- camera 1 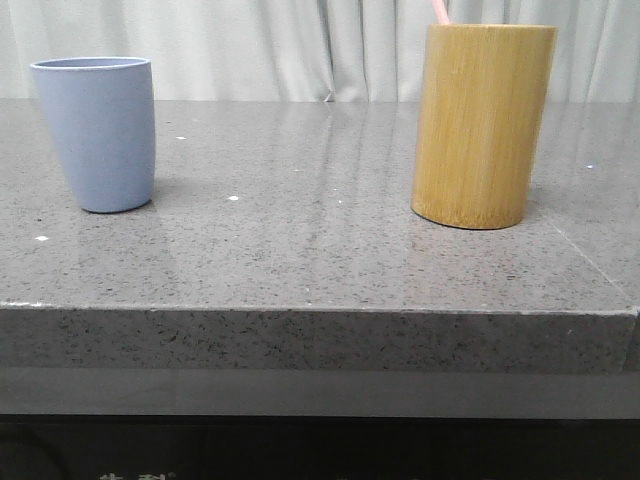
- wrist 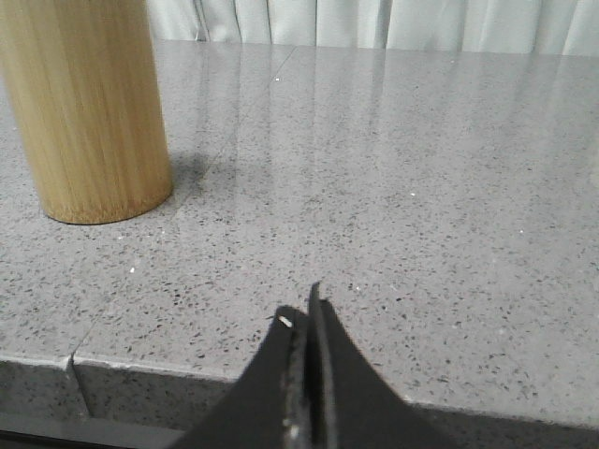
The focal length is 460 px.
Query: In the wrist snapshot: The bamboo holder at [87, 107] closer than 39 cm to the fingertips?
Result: Yes.
